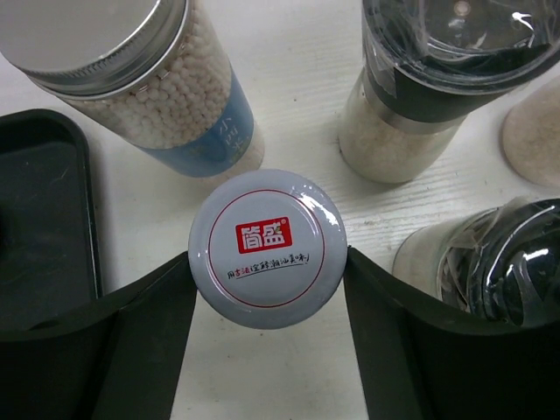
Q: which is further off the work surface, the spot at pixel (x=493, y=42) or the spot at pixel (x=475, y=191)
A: the spot at pixel (x=493, y=42)
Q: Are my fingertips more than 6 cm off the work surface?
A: yes
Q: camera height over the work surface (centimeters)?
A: about 22.4 cm
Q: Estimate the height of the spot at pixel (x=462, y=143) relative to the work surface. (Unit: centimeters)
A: about 0.0 cm
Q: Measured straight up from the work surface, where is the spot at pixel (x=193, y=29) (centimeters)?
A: about 13.1 cm
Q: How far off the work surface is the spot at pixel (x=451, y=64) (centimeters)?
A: about 12.9 cm
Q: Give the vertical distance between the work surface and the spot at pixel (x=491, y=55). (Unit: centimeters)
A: about 13.0 cm
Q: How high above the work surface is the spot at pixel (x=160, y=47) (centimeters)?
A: about 14.0 cm
